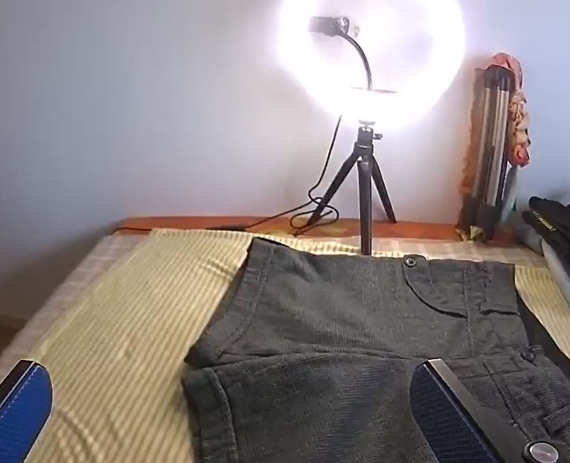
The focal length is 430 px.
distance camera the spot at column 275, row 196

77.2 centimetres

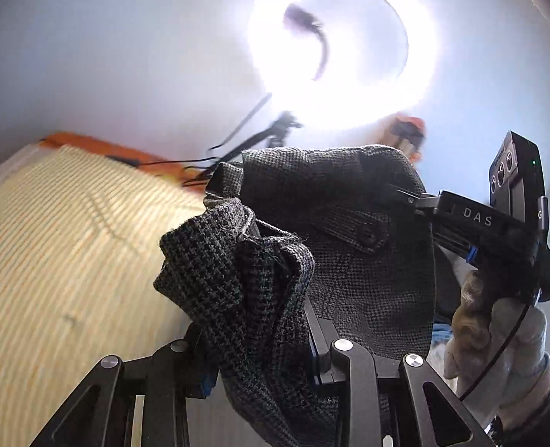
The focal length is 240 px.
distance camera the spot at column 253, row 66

33.9 centimetres

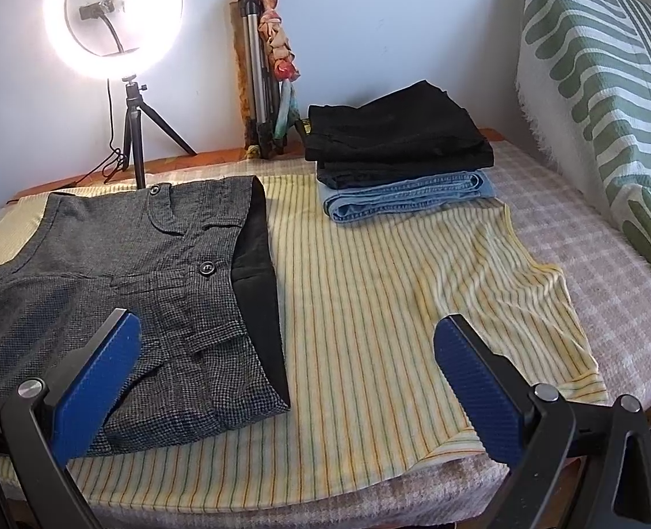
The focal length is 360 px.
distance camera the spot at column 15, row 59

44.0 centimetres

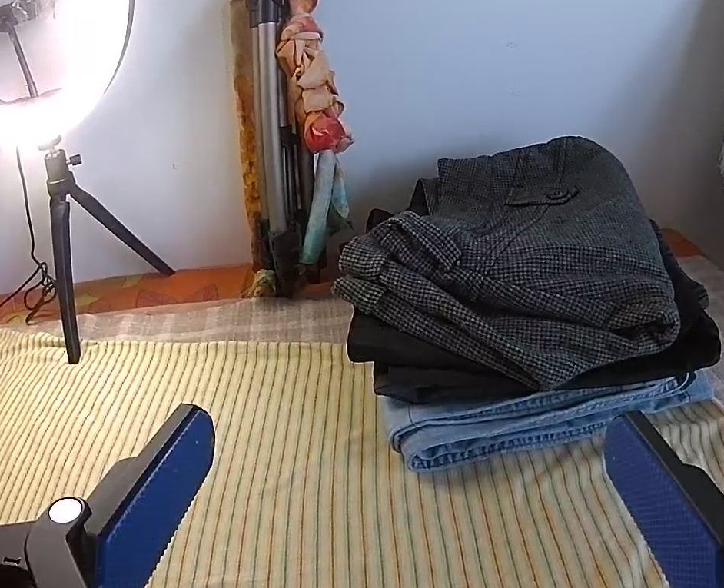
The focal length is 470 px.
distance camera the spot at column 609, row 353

26.0 centimetres

